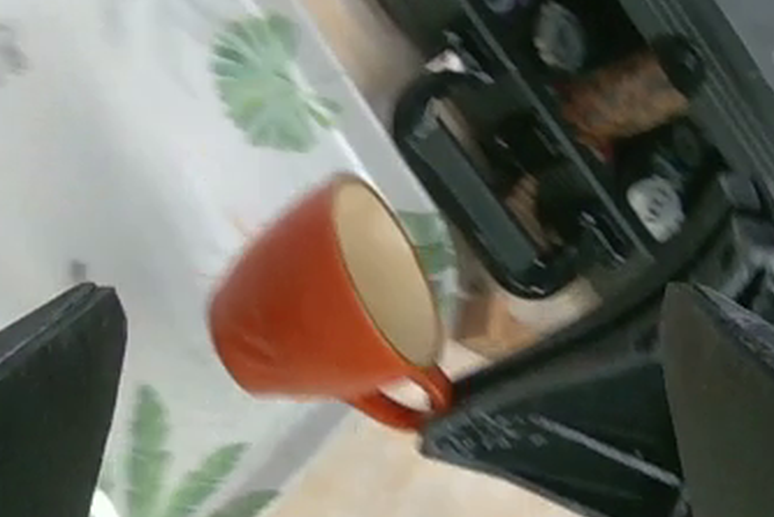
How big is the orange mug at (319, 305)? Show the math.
Actual size: about 6.9 cm
Edge pixels: (277, 221), (376, 420)
Apparent size = sqrt((376 - 277)^2 + (420 - 221)^2) = 222 px
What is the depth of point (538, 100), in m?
0.524
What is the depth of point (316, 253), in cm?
28.3
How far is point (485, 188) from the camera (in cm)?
51.5
